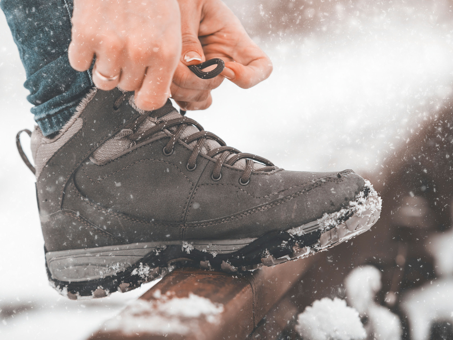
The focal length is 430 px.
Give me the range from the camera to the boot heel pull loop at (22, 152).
38.8 cm.

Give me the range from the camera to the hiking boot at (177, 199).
32.8 cm.

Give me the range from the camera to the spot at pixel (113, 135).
33.3 cm.

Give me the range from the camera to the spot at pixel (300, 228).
30.8 cm.

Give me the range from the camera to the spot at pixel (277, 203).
31.8 cm.

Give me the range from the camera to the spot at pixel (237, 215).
32.1 cm.

